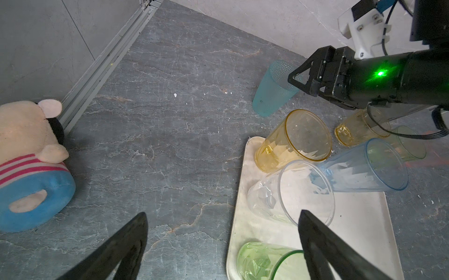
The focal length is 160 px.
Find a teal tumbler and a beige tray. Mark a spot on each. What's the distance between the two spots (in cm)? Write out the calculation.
Teal tumbler: pixel (275, 92), depth ≈ 32.8 cm
Beige tray: pixel (360, 224), depth ≈ 36.2 cm
Gap in the image plane ≈ 34.6 cm
Depth gap = 36.2 − 32.8 = 3.4 cm
Straight-line distance = √(gap in the image plane² + depth gap²) = √(34.6² + 3.4²) = 34.8 cm
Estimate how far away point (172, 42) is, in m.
0.44
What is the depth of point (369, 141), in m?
0.27
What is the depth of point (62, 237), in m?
0.24
